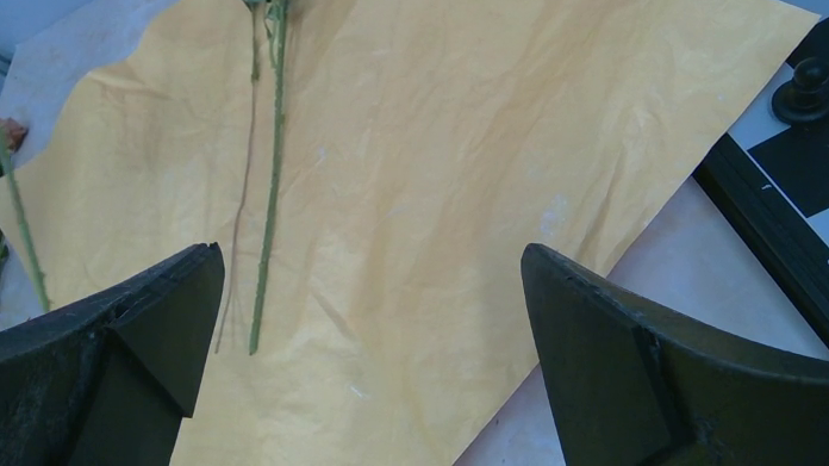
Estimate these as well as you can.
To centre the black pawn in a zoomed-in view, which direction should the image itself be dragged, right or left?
left
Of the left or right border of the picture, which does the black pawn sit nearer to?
right
